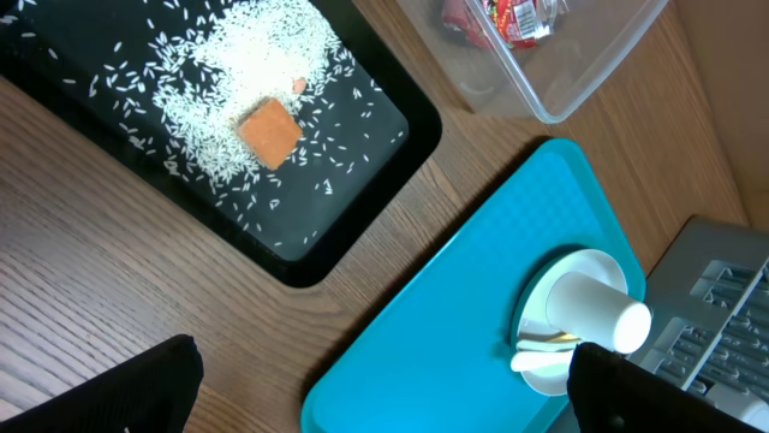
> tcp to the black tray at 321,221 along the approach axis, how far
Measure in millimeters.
~230 mm
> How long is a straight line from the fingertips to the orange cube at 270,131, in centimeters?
~22.8 cm
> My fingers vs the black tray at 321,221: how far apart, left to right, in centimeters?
5.5 cm left
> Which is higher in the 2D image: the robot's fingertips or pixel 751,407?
the robot's fingertips
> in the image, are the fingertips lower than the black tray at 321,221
yes
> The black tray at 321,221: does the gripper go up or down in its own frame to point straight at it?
down
